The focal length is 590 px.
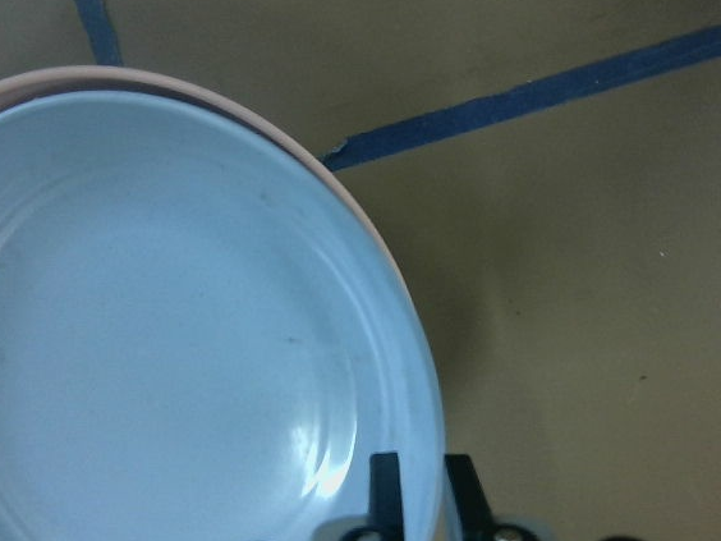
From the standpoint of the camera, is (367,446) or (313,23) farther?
(313,23)

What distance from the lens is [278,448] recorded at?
0.202 meters

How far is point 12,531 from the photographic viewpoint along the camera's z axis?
213 millimetres

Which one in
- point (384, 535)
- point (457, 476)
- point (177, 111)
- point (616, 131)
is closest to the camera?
point (384, 535)

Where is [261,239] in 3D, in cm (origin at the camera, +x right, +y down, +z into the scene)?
(-3.2, -1.0, 19.3)

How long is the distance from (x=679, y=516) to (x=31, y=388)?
0.814ft

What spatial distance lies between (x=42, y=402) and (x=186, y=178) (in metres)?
0.101

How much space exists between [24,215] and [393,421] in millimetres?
136

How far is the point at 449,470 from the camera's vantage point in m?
0.145

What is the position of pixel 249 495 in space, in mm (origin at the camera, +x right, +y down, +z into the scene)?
(-39, 78, 207)

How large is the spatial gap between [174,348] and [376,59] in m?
0.123

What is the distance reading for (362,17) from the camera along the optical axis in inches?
7.94

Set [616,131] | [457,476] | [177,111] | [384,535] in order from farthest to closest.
1. [616,131]
2. [177,111]
3. [457,476]
4. [384,535]

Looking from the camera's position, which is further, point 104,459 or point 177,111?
point 104,459

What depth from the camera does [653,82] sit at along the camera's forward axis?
198mm

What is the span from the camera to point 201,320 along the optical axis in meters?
0.209

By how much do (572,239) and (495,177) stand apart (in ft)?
0.116

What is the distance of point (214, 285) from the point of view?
20.4cm

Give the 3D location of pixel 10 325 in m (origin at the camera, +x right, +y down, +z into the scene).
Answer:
(-0.122, 0.019, 0.211)

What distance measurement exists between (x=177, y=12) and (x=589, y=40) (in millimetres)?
140

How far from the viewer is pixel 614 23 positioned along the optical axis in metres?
0.196

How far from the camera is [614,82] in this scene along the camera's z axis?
199 millimetres
